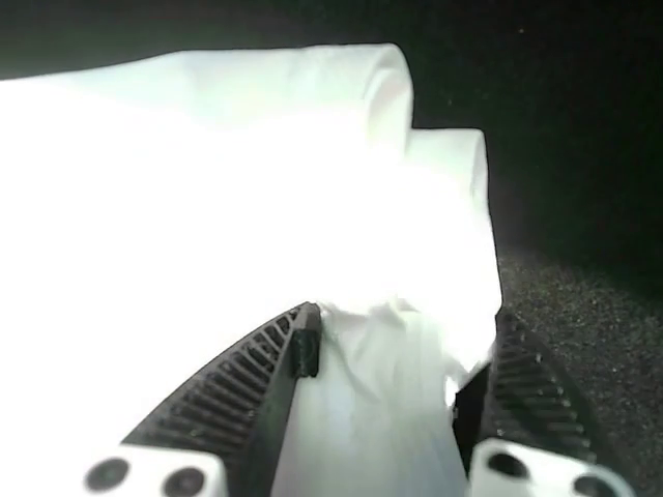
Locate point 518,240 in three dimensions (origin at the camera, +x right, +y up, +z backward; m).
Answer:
(0.046, 0.002, -0.122)

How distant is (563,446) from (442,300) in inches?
1.77

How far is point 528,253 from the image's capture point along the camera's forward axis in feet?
0.400

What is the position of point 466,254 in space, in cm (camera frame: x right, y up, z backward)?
(3.1, -0.1, -11.8)

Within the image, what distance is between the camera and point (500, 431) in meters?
0.083

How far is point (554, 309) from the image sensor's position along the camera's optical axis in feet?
0.404

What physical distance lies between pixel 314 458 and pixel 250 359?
0.037 meters

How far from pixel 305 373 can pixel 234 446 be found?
0.039m

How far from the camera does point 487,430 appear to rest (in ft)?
0.274

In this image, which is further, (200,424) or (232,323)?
(232,323)

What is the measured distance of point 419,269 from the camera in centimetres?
11.9

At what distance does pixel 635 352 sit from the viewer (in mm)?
122

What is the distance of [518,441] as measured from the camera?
0.265ft

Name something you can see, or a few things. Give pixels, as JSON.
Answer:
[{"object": "white shirt", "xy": [207, 207]}]

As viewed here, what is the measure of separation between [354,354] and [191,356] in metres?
0.042

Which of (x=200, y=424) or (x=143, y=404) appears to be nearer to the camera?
(x=200, y=424)

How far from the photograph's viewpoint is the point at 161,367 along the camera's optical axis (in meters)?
0.121
